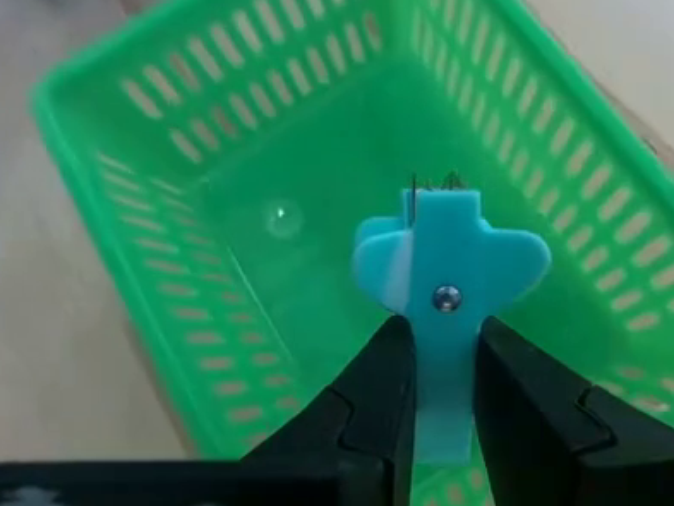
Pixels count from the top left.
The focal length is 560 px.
Length of the straight line joining the spot at (333, 433) and the spot at (326, 100)? (in centimetres) A rough figure will do. Answer: 15 cm
Let me know the depth of the spot at (333, 433). (in centimetres) A rough figure will do. Answer: 6 cm
Is it more than 11 cm from the camera to the spot at (503, 162)? (Y/N) Answer: Y
Is the spot at (326, 100) in front of the spot at (146, 301), as seen from the camera? (Y/N) Answer: N
How far is the spot at (146, 301) to the spot at (503, 162)? (in centimetres) A rough figure will do. Answer: 11 cm
Guess how far the spot at (397, 172) is from the lens. (in centimetres) A rough figure will do. Answer: 18 cm
need distance the spot at (397, 172) to the spot at (342, 342)
(in centimetres) A rough figure will do. Answer: 6 cm
does the spot at (601, 45) sit further than 10 cm away from the lens
(Y/N) Answer: Y
